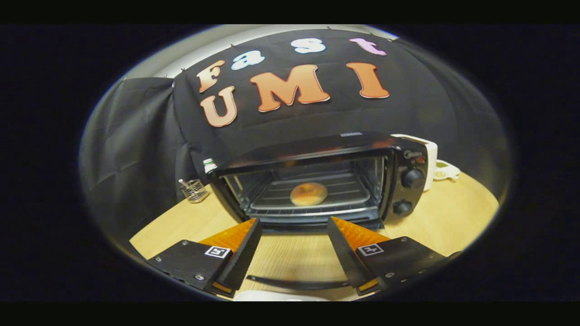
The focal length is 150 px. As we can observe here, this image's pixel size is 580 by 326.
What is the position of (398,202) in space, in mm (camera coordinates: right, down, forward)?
(165, 61, 185)

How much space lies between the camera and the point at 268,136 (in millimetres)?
844

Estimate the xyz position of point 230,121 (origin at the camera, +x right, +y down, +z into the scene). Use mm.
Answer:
(-406, -348, 841)

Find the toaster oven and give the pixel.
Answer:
[317,181]

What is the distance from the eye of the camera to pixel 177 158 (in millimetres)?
857

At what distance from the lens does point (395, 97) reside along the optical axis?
585 mm

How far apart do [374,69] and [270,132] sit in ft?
2.481

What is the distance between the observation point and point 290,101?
72.6 cm

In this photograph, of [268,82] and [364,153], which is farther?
[268,82]

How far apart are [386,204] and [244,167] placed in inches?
9.21

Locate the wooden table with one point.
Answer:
(453, 218)

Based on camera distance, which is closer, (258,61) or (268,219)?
(268,219)

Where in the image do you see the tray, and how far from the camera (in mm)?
[353,197], 250 mm

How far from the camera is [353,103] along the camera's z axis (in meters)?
0.667

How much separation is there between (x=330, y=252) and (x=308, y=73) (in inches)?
33.78

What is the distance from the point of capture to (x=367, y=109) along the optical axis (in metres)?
0.666

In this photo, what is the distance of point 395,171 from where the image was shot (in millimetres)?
166

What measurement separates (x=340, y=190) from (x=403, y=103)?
77.9 centimetres

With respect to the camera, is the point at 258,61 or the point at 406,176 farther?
the point at 258,61

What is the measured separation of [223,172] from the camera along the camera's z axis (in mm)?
230
